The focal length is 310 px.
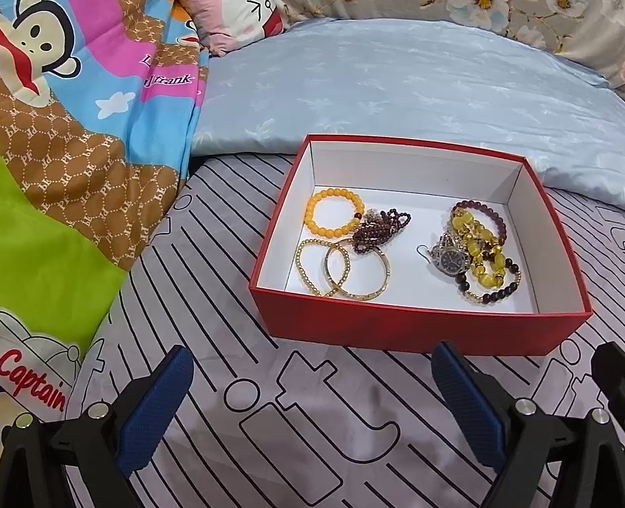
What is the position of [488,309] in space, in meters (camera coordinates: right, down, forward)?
(0.143, 0.045, 0.216)

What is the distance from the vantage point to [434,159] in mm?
275

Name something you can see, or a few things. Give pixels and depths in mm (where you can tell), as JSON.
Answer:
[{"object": "red box", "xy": [408, 327], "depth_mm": 172}, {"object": "watch", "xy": [451, 260], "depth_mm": 235}, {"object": "blue pillow", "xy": [408, 83], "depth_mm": 432}, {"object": "cartoon monkey blanket", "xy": [11, 158]}, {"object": "dark red bead strand", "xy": [379, 230]}, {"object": "orange bead bracelet", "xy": [334, 211]}]

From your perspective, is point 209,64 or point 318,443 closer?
point 318,443

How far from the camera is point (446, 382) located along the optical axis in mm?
95

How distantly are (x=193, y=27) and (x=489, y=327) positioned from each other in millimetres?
830

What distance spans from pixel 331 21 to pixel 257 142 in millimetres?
776

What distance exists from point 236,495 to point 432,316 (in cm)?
16.7

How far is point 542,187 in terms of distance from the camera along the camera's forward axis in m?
0.215

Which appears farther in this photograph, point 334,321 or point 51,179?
point 51,179

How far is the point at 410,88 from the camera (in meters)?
0.418

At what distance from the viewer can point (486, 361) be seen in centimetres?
19.0

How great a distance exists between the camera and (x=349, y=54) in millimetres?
553

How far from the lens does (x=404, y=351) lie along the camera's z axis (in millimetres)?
203

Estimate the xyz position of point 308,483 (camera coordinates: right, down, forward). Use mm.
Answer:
(-2, 144, 153)

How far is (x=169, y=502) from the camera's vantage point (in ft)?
0.461

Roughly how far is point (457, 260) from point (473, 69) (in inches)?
21.23

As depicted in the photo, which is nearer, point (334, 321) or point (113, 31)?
point (334, 321)
